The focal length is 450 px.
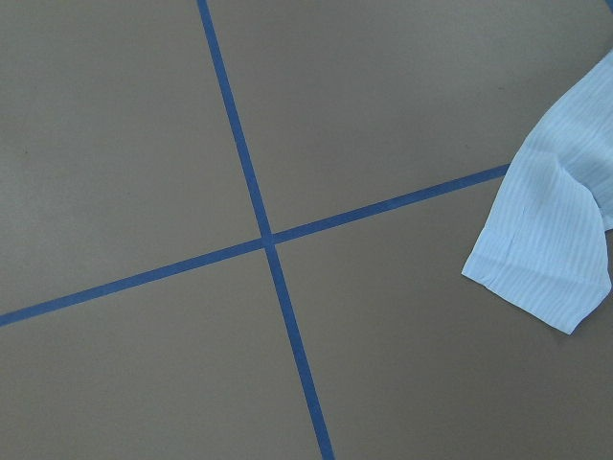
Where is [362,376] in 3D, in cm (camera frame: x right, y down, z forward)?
(4.7, 12.2, 38.0)

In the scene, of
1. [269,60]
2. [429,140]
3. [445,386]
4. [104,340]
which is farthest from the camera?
[269,60]

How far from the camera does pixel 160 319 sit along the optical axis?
40.1 cm

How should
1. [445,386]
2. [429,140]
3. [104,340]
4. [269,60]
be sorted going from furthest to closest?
[269,60] > [429,140] > [104,340] > [445,386]

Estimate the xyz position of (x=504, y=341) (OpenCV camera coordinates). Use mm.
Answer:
(169, 93, 380)

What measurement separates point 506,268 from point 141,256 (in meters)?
0.33

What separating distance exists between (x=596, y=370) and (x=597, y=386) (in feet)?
0.04

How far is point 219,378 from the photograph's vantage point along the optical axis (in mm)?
386

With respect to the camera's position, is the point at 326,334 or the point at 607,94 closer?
the point at 326,334

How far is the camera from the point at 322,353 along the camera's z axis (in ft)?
1.27

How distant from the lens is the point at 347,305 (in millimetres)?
395

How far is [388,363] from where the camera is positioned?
38.1 cm

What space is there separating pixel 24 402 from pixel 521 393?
16.87 inches

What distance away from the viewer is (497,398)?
370mm

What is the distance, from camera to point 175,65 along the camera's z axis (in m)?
0.46

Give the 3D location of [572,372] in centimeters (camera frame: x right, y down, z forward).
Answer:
(22.2, 11.7, 37.2)

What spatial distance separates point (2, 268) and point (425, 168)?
41.1cm

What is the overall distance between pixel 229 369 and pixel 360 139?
0.24 meters

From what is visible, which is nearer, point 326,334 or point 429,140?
point 326,334

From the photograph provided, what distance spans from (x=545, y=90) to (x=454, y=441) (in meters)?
0.34

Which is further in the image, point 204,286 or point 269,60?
point 269,60

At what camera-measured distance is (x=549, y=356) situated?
0.38m

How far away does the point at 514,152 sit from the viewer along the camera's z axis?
419 mm
